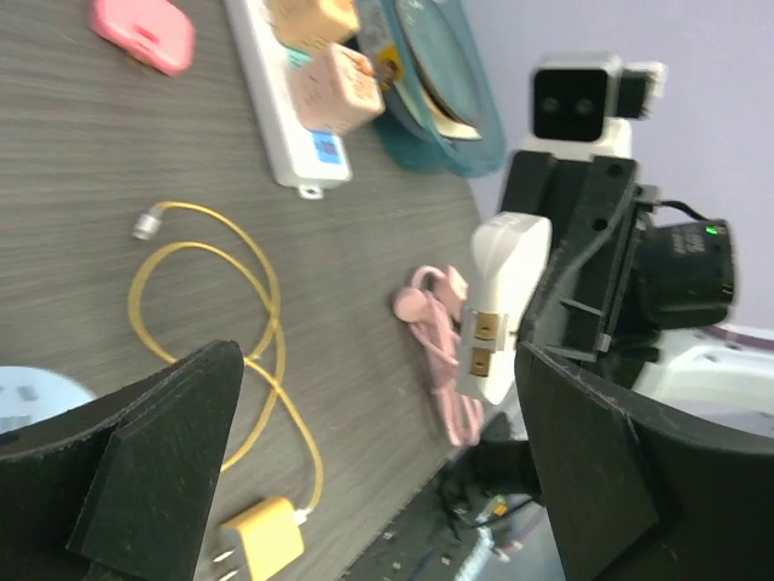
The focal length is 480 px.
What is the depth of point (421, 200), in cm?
64.4
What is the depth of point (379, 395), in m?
0.474
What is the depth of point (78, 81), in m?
0.310
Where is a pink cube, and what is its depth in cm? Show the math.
Location: (336, 96)
Edge pixels: (297, 109), (372, 71)
Span in the image = √((372 − 297)² + (109 − 71)²) = 84 px
True span ≈ 7.8 cm
Distance from the camera = focal length × true span / span in the image = 480 × 7.8 / 84 = 44.6 cm
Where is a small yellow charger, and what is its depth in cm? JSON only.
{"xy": [261, 541], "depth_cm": 30.5}
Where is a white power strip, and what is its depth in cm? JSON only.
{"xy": [307, 160], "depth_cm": 42.9}
